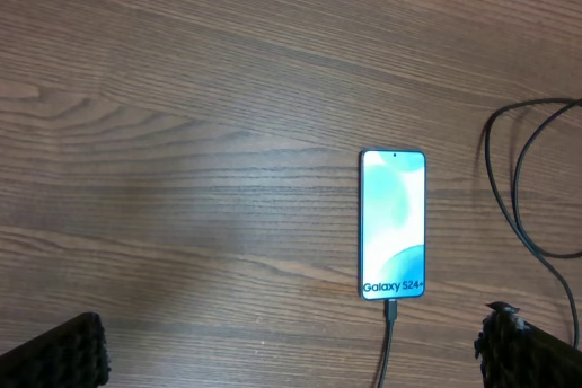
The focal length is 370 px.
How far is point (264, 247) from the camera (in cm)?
36.5
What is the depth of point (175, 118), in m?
0.34
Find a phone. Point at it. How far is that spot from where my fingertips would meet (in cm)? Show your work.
Where the fingertips would meet: pixel (279, 333), depth: about 9.5 cm
Phone: pixel (393, 169), depth: about 38.7 cm
Forward = object depth - fingertip depth = 38.7 - 9.5 = 29.2 cm
Right of the fingertips: about 11.7 cm
Down from the fingertips: about -7.0 cm
Distance = sqrt(forward^2 + right^2 + down^2) = sqrt(29.2^2 + 11.7^2 + (-7.0)^2) = 32.2 cm
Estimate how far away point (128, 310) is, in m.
0.34
